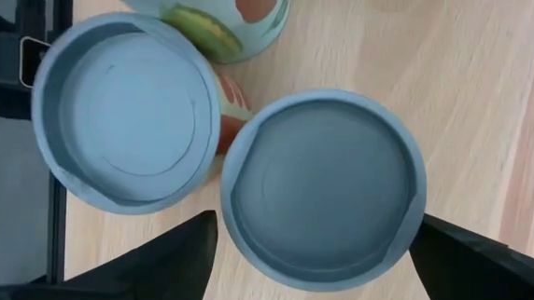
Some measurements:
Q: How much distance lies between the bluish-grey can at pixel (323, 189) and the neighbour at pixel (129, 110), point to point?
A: 2.8 inches.
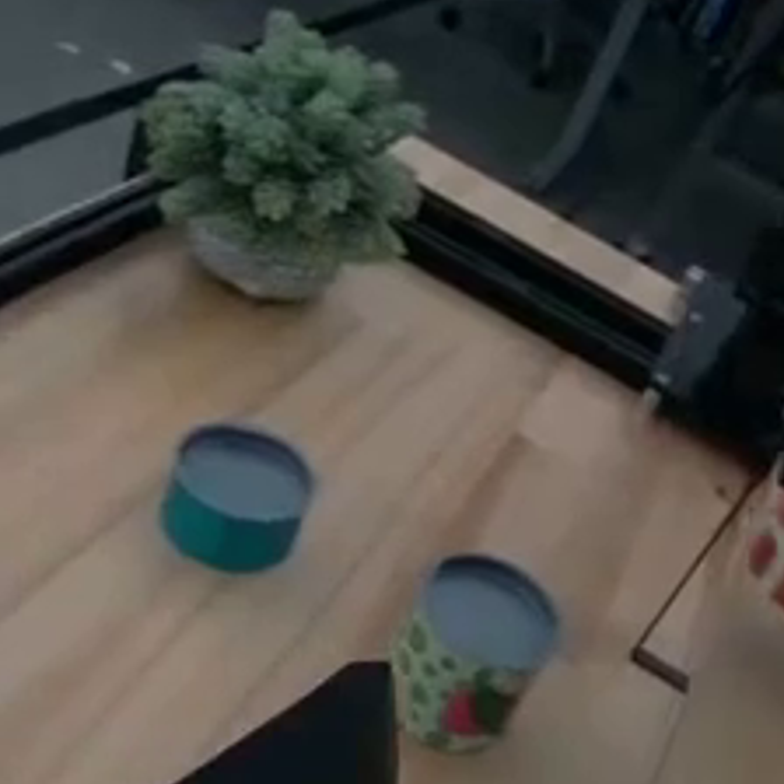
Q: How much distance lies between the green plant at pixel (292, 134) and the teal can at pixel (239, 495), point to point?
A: 8.1 inches.
